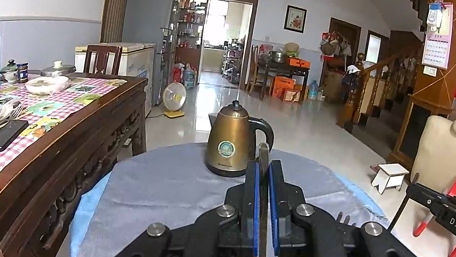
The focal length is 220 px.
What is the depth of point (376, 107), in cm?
331.4
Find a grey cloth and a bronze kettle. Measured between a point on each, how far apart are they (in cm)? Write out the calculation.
Grey cloth: pixel (168, 185), depth ≈ 57.6 cm
Bronze kettle: pixel (231, 148), depth ≈ 66.6 cm
Gap in the image plane ≈ 20.3 cm
Depth gap = 66.6 − 57.6 = 9.0 cm
Straight-line distance = √(gap in the image plane² + depth gap²) = √(20.3² + 9.0²) = 22.2 cm
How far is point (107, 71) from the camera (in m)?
1.22
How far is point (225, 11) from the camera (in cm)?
461.7
